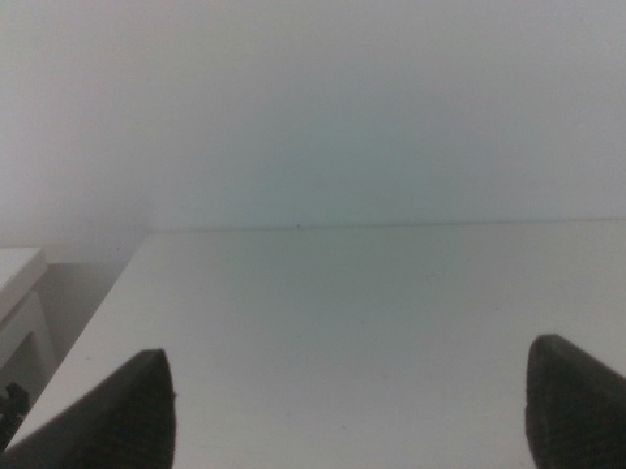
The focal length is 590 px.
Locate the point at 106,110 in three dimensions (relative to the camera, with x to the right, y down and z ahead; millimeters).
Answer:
(-211, -127, 614)

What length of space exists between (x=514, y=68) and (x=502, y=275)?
205 mm

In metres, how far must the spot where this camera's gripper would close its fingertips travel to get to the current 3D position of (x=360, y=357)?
0.33

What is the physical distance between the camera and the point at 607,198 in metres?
0.63

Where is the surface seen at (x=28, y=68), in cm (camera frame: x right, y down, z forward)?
(-28.2, -16.5, 60.0)

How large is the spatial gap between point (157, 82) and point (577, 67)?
1.361ft

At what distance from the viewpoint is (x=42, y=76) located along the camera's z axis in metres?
0.60

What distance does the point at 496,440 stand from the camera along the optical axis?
36.0 centimetres

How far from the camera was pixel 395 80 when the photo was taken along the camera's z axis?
585 mm

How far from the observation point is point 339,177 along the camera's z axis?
632 mm

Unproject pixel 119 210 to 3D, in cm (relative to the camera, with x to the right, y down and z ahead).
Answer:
(-21.3, -2.7, 66.2)

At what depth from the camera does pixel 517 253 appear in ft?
1.91

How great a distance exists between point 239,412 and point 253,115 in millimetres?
319

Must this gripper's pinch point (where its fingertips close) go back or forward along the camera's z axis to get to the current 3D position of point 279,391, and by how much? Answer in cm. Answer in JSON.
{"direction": "forward", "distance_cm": 29.7}

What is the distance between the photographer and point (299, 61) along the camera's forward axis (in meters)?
0.58

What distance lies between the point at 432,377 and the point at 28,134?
48.2 centimetres

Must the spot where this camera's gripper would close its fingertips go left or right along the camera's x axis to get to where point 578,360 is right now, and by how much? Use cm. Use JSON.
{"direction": "right", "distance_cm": 3.8}

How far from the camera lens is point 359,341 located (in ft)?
1.52

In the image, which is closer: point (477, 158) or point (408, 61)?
point (408, 61)

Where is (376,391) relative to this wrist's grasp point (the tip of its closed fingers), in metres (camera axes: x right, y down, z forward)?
(0.035, 0.078, 0.290)

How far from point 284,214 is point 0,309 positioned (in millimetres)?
289

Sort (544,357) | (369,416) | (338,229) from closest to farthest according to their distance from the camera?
(544,357), (369,416), (338,229)

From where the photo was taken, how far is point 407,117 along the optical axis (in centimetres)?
60.1

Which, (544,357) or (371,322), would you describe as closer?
(544,357)

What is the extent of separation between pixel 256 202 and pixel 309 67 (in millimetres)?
157

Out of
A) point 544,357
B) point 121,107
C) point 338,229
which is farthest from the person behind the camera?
point 338,229

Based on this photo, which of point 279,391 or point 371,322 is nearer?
point 279,391
